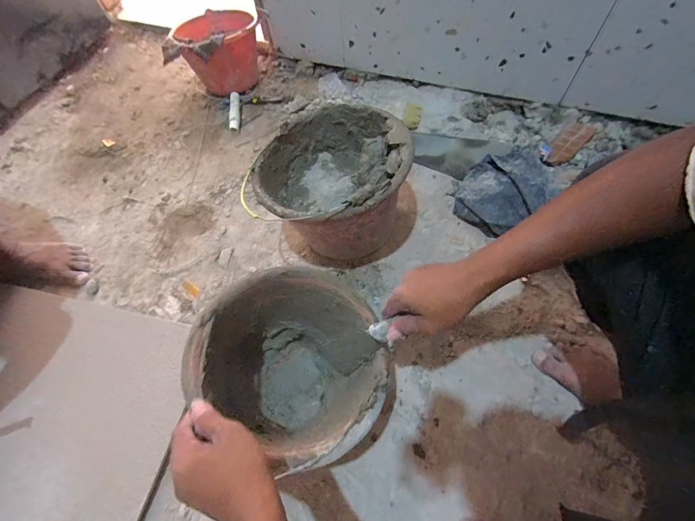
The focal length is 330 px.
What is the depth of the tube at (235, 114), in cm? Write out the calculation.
Endpoints: (234, 91), (234, 131)
Real span ≈ 11.5 cm
Span in pixels = 131 − 91 = 40 px
Depth = focal length × real span ÷ span in pixels = 330 × 11.5 ÷ 40 = 94.9 cm
